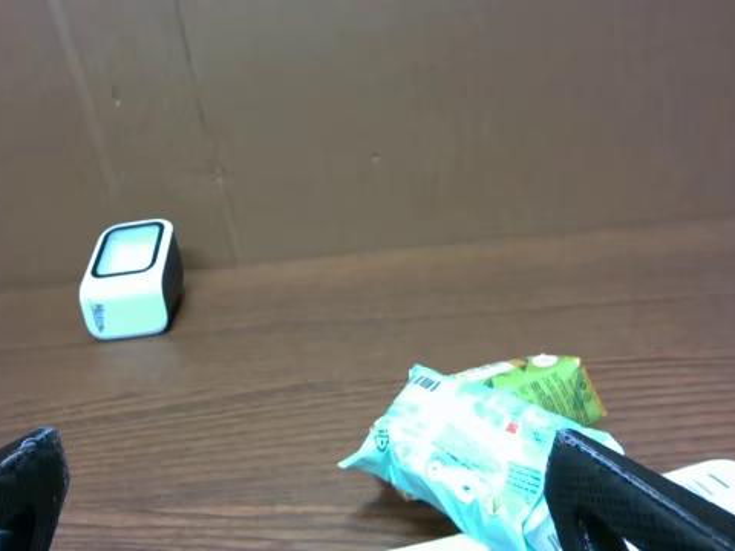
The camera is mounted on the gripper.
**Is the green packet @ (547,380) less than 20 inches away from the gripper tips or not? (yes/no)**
Yes

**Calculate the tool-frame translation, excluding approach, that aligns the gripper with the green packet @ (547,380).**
Right by 5.7 inches, then down by 4.3 inches

